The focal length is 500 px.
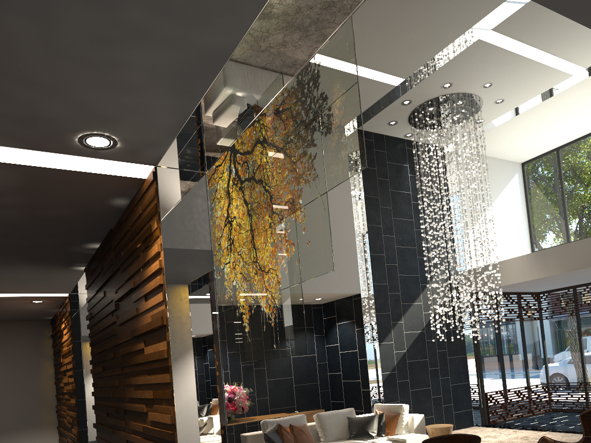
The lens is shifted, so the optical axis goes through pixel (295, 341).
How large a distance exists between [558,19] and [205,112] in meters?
6.80

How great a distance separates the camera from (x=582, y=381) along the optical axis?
10.9m

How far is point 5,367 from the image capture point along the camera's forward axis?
8.57 metres

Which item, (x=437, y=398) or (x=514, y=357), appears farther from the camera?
(x=514, y=357)

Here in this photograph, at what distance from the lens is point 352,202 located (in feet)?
30.1

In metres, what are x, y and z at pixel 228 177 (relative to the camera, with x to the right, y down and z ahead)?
(-0.68, -1.64, 5.00)

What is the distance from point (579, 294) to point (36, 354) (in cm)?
1104

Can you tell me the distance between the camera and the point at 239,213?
4.82m

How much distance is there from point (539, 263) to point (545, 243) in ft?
9.13

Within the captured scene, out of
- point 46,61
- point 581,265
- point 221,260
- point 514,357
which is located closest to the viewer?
point 46,61

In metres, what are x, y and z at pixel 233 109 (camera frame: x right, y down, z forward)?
(-0.29, -1.09, 2.33)

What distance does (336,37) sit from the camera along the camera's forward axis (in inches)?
132

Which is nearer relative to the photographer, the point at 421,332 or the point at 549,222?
the point at 421,332

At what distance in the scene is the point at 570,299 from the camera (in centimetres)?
1101

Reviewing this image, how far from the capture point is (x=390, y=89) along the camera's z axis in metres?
8.11

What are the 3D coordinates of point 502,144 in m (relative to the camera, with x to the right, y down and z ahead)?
(4.47, -4.24, 10.72)

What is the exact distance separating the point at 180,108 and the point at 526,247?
1124 cm

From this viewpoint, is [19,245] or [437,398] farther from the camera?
[437,398]

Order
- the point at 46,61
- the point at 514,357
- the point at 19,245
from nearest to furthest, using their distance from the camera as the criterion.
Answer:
the point at 46,61, the point at 19,245, the point at 514,357

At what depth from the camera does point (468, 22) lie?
6635mm

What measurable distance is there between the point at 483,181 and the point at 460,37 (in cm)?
468

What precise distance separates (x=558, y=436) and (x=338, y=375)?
397 cm

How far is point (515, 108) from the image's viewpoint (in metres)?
9.16
